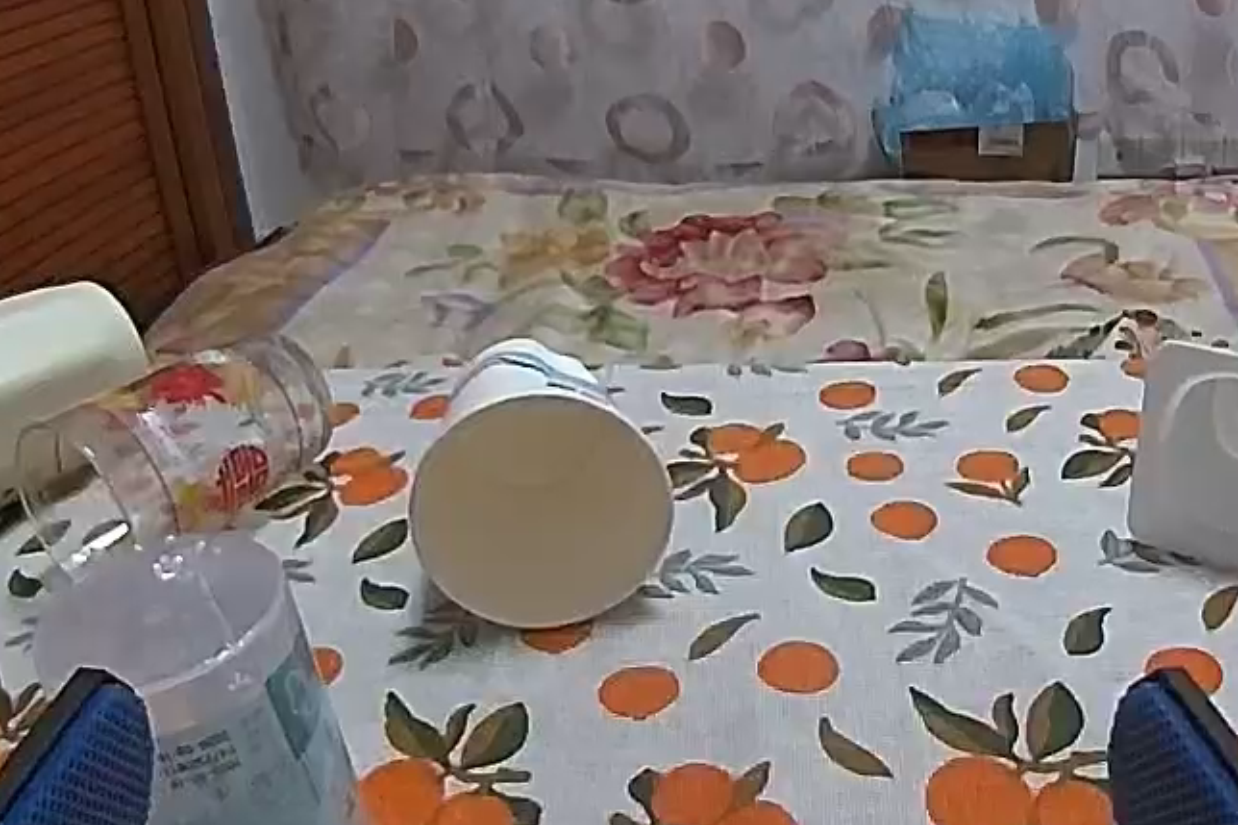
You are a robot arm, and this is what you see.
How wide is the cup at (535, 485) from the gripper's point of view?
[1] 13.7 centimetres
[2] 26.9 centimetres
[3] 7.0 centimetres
[3]
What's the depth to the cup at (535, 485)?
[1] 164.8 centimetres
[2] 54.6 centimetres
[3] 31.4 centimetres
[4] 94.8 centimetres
[3]
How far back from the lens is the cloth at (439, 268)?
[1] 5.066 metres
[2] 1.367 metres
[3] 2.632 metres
[2]
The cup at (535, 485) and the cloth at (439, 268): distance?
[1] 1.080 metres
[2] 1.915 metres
[1]
